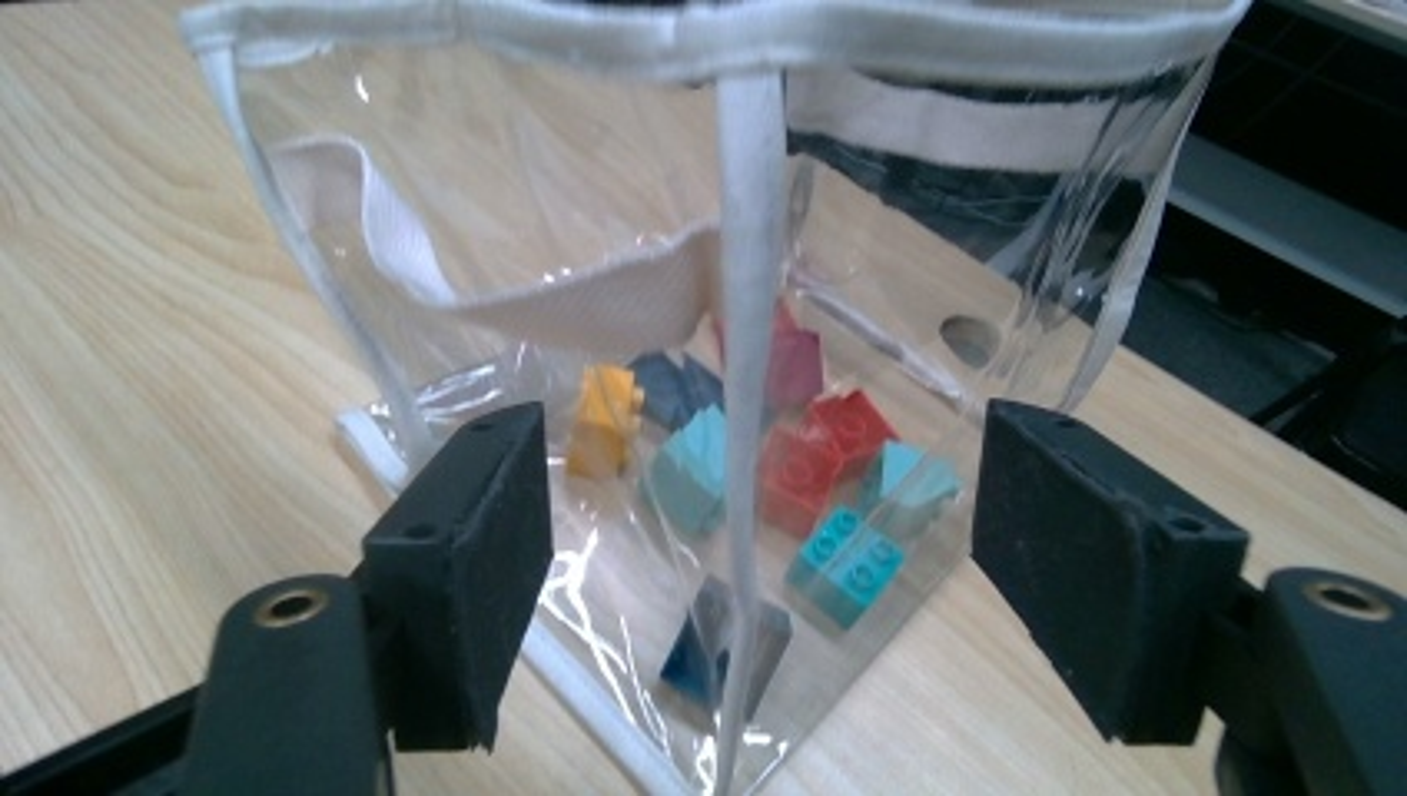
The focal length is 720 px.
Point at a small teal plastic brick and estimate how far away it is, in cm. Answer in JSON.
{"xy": [847, 562], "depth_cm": 26.3}
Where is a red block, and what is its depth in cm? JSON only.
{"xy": [841, 419], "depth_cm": 31.1}
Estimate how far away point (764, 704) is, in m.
0.241
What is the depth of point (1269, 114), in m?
1.511
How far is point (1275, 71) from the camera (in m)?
1.473
